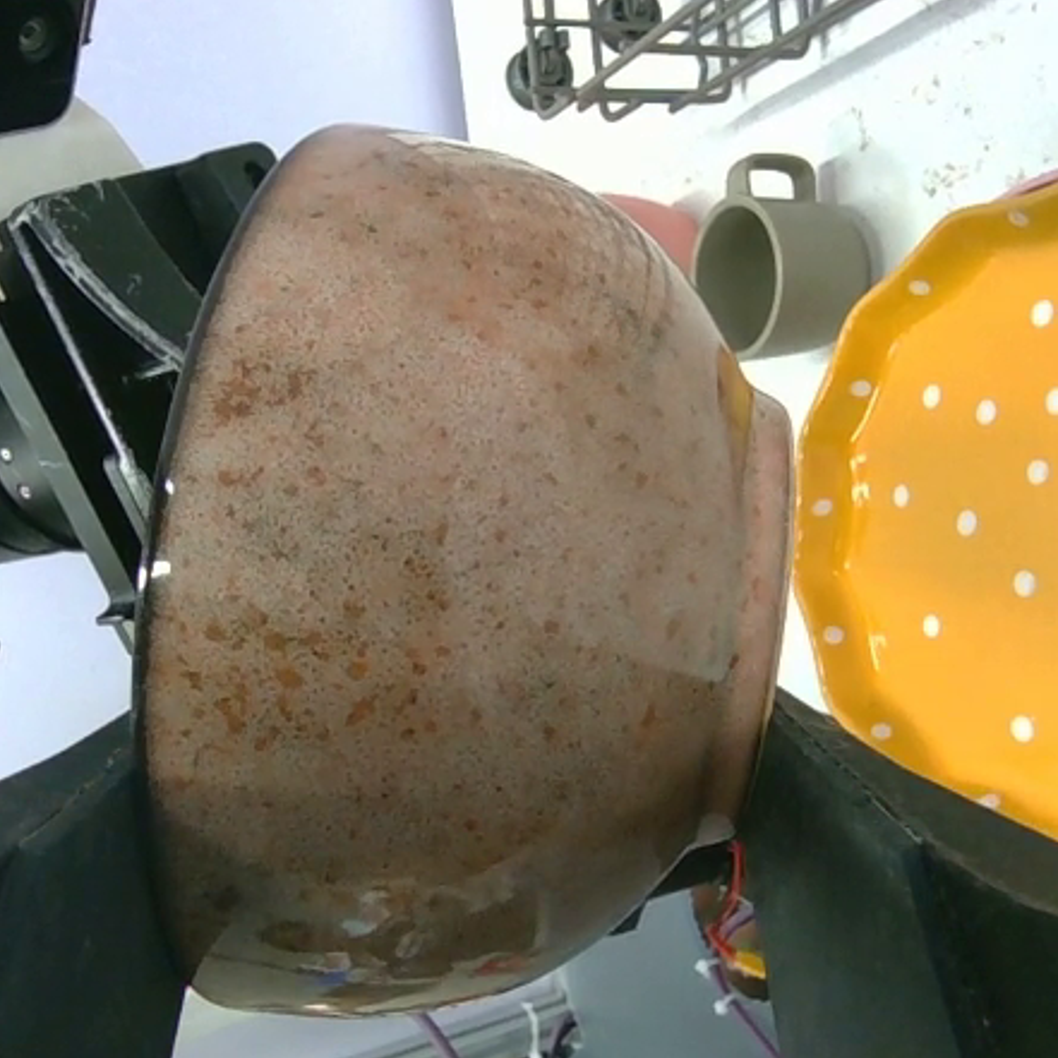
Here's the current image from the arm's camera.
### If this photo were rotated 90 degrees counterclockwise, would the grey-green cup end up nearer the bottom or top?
top

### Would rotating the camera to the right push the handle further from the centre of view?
no

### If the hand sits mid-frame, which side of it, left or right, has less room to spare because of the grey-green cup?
right

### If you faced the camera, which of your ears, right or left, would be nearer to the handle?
left

